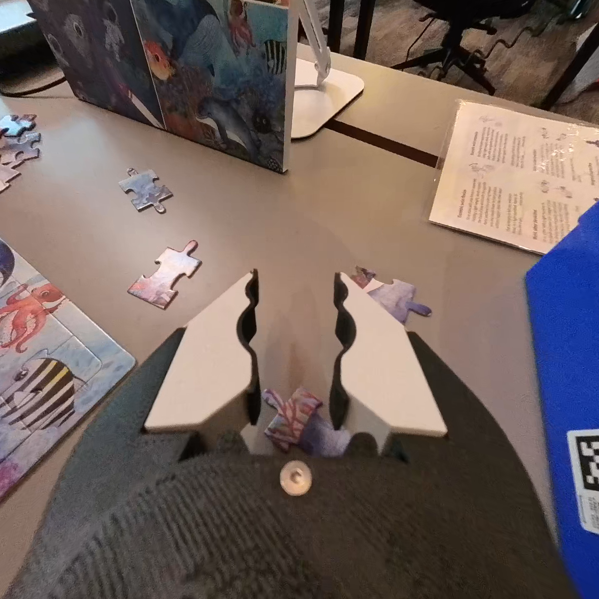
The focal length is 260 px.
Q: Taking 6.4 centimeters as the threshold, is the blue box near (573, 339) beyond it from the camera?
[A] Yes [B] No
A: [A]
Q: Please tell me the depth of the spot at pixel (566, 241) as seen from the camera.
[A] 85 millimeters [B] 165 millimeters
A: [B]
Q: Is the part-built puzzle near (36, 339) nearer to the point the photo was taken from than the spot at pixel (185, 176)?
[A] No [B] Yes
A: [B]
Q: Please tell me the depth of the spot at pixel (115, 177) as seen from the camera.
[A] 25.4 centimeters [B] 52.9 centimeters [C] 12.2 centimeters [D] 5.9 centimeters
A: [A]
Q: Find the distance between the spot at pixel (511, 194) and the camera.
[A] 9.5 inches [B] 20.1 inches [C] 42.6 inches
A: [A]
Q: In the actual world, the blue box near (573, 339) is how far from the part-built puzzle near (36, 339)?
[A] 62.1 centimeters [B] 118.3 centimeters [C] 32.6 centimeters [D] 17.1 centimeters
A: [C]
